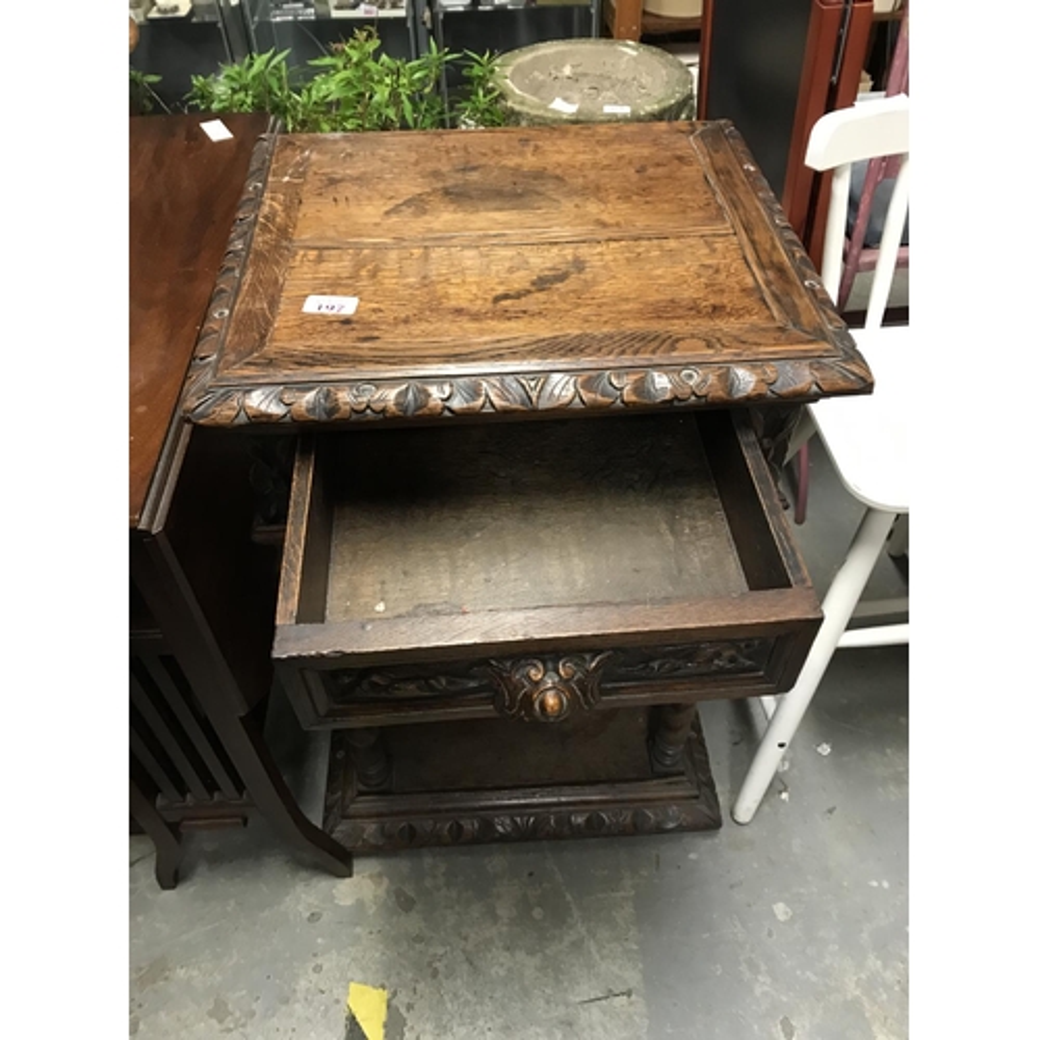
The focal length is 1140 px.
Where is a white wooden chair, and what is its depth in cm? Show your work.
Position in the image: (851, 425)
Opposite edges: (751, 818), (889, 100)
Span in pixels = √((889 − 751)² + (818 − 100)²) = 731 px
Actual span ≈ 74.9 cm
Distance from the camera = focal length × actual span ÷ span in pixels = 1140 × 74.9 ÷ 731 = 116.8 cm
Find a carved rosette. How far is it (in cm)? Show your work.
Position in the image: (548, 685)
Opposite edges: (496, 693), (602, 677)
Span in pixels = √((602 − 496)² + (693 − 677)²) = 107 px
Actual span ≈ 8.7 cm
Distance from the camera = focal length × actual span ÷ span in pixels = 1140 × 8.7 ÷ 107 = 92.7 cm
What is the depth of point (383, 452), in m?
1.16
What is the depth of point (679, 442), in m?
1.16
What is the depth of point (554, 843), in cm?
137.7
